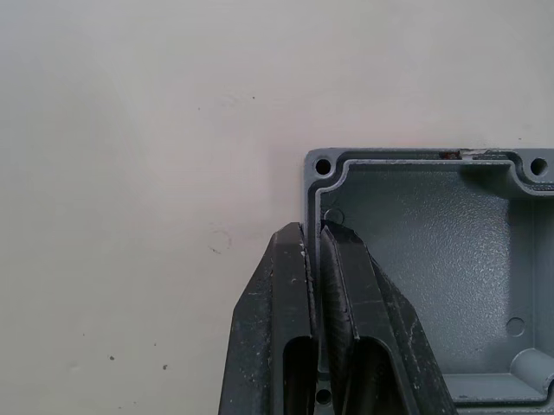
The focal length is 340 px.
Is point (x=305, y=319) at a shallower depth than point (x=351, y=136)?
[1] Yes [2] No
[1]
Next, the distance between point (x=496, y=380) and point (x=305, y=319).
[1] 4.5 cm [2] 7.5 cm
[2]
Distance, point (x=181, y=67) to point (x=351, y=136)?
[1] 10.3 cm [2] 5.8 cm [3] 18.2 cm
[2]
